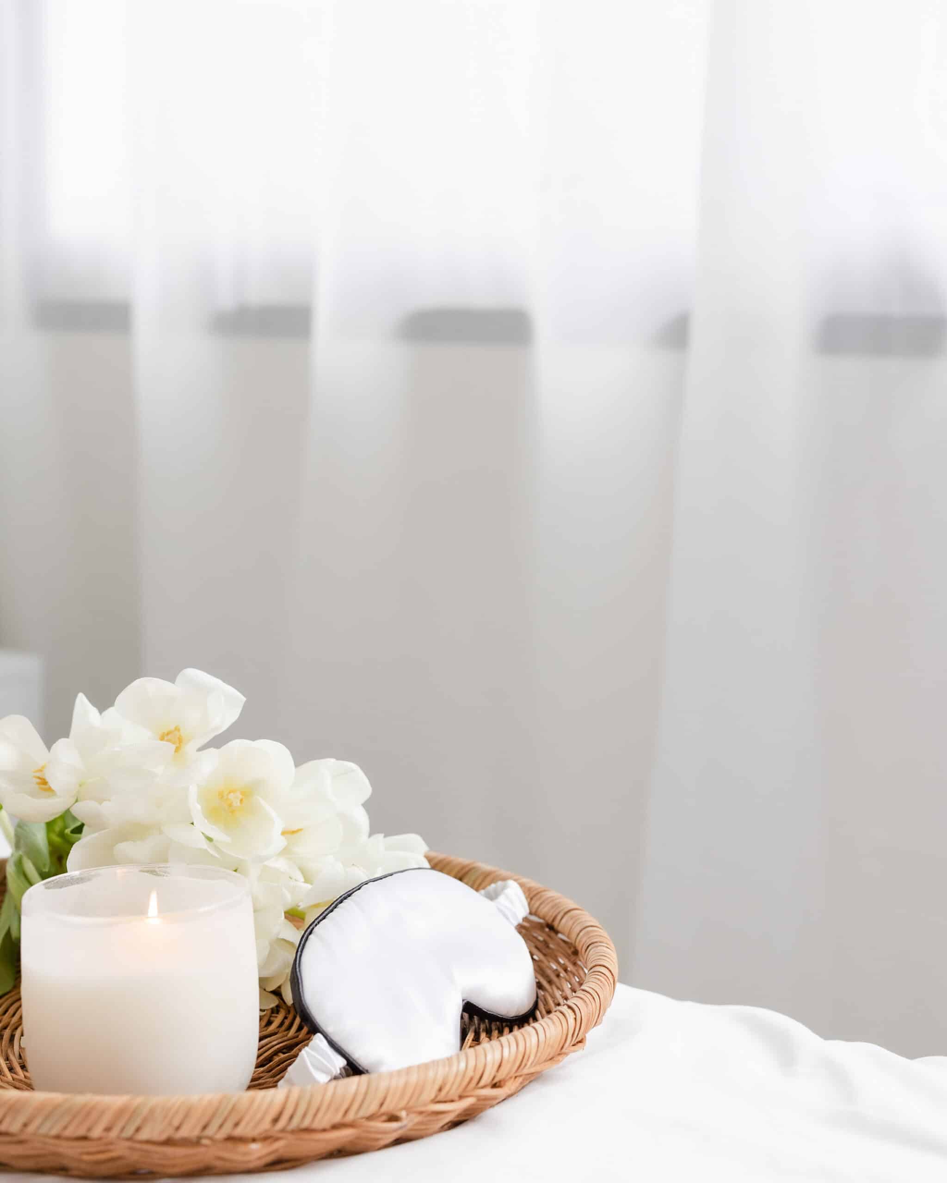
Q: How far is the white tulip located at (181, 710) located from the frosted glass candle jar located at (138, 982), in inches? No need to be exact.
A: 6 inches
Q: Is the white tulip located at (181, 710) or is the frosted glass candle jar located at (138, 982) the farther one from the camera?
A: the white tulip
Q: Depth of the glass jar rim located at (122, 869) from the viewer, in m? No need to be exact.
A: 0.80 meters
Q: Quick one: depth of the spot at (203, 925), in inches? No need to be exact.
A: 30 inches
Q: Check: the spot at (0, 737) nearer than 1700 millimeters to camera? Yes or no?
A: yes
